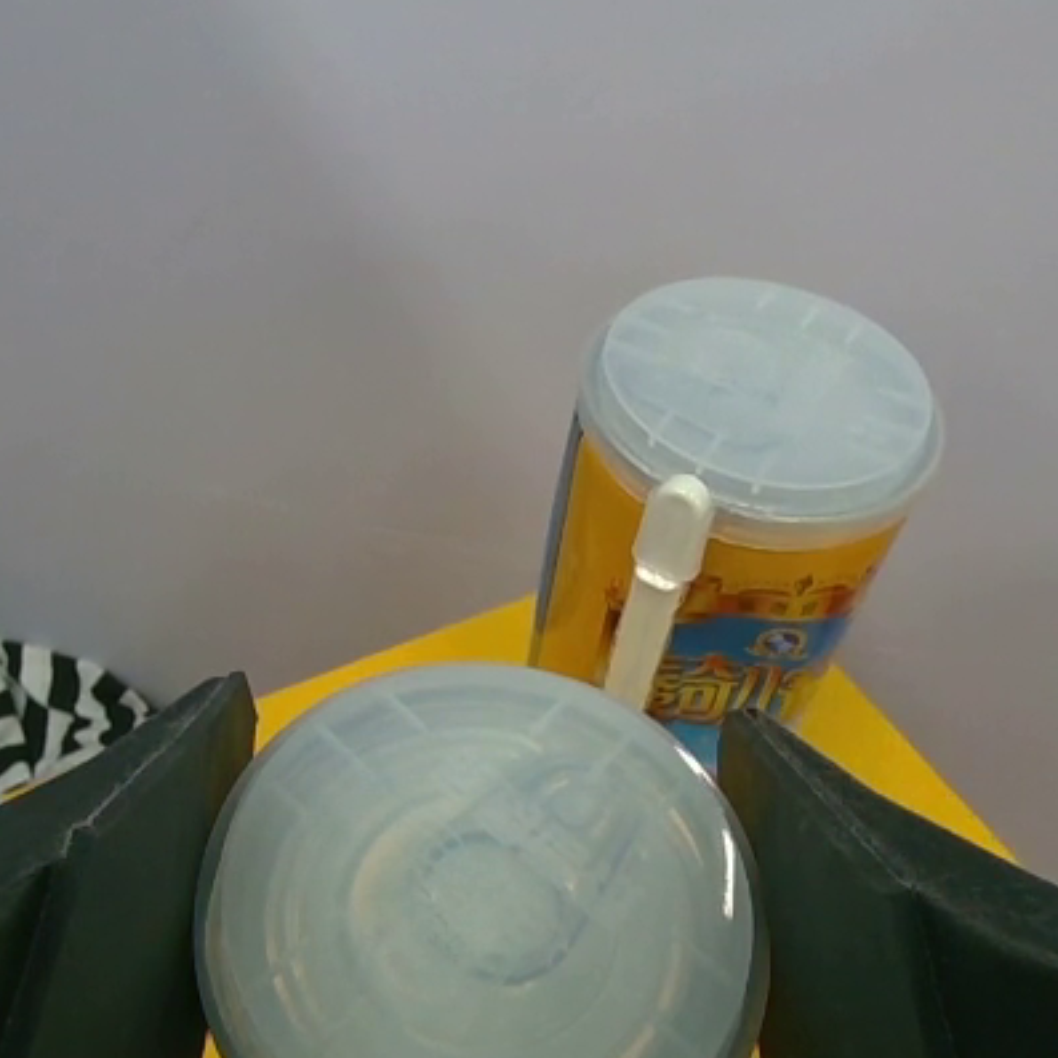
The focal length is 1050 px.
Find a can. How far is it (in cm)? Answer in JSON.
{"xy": [457, 1032], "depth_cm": 11.0}
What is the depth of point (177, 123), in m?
0.39
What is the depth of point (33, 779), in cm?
63.9
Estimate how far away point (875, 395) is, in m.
0.18
